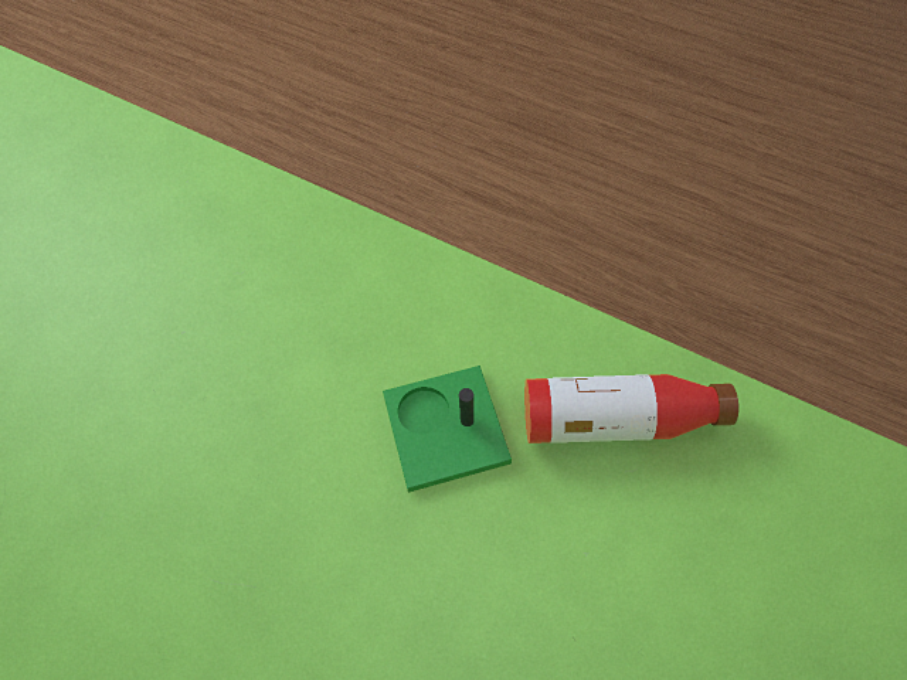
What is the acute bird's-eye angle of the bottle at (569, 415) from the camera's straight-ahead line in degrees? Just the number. 88
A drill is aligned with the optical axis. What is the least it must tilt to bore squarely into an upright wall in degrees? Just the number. 60
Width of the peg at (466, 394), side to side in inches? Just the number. 0.4
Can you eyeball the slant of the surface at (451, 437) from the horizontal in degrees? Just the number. 0
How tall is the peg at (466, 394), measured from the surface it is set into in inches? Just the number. 1.7
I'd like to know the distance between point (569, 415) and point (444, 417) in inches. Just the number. 3.9
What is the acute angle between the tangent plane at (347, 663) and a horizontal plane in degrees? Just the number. 0
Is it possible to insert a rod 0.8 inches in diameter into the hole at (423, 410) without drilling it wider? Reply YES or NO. YES.
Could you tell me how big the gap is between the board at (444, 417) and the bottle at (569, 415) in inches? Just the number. 0.6
